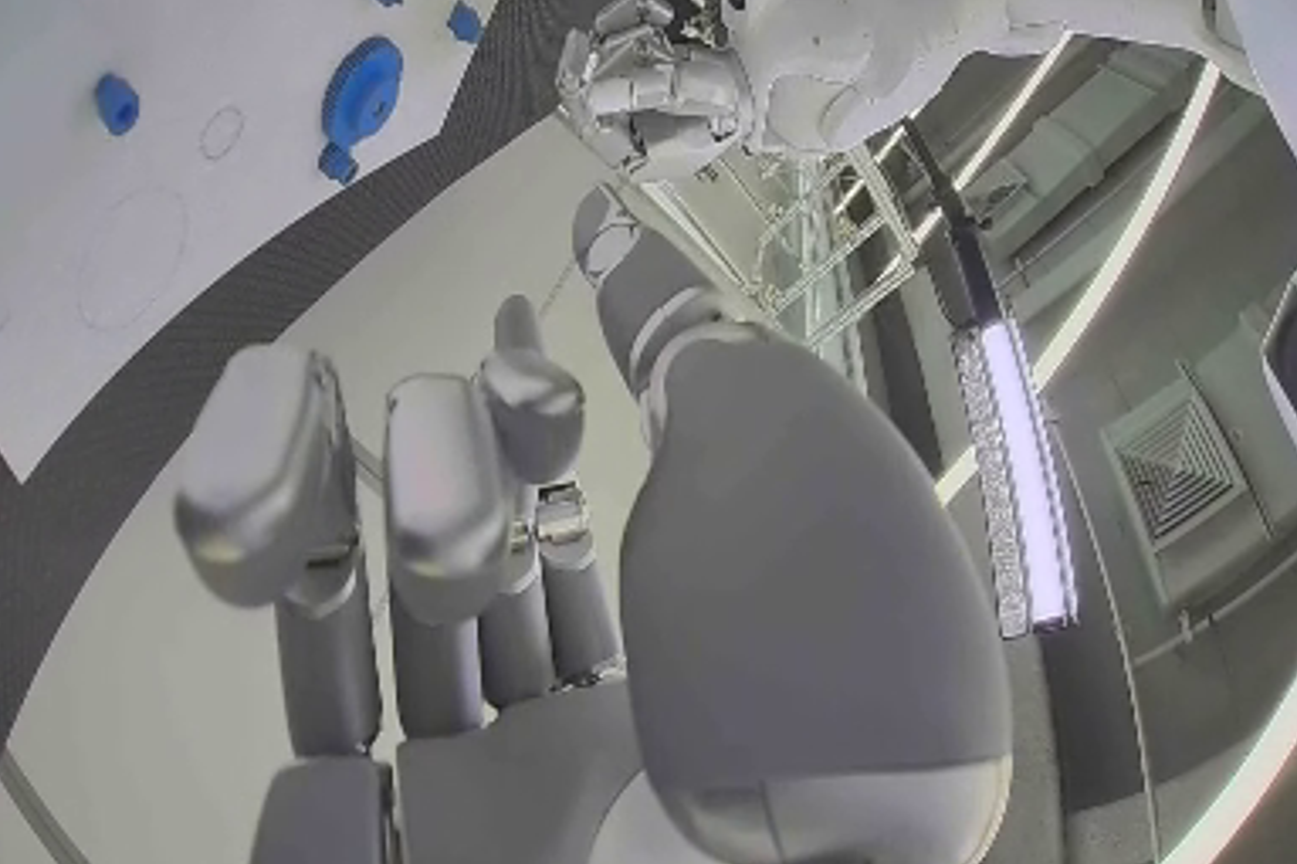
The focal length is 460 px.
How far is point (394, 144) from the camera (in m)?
0.33
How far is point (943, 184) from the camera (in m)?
0.60
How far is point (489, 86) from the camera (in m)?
0.44
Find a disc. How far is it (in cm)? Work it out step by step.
Position in the image: (360, 93)
Edge pixels: (345, 146), (380, 40)
Size in pixels = √((380 - 345)² + (146 - 40)²) = 112 px
Actual size ≈ 5.7 cm
Distance from the camera = focal length · actual size / size in pixels = 460 · 5.7 / 112 = 23.4 cm
